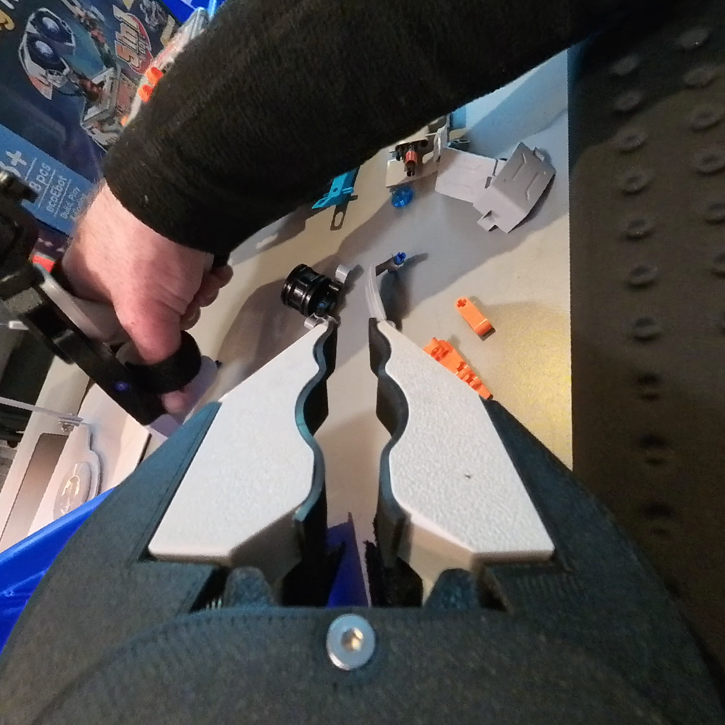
<question>By what amount is the printed toy kit box at (35, 46) deeper than the black sleeve at (343, 72) in centimetres? Number only.</question>
<answer>18.6</answer>
<question>By what amount is the black wheel hub at (309, 292) deeper than the surface at (562, 264) in centimetres? Number only.</question>
<answer>5.9</answer>
<question>By what amount is the surface at (352, 427) deeper than the surface at (616, 571) in centimetres? Number only.</question>
<answer>16.8</answer>
<question>By what amount is the surface at (8, 515) deeper than the surface at (553, 77) in centimetres? Number only.</question>
<answer>24.4</answer>
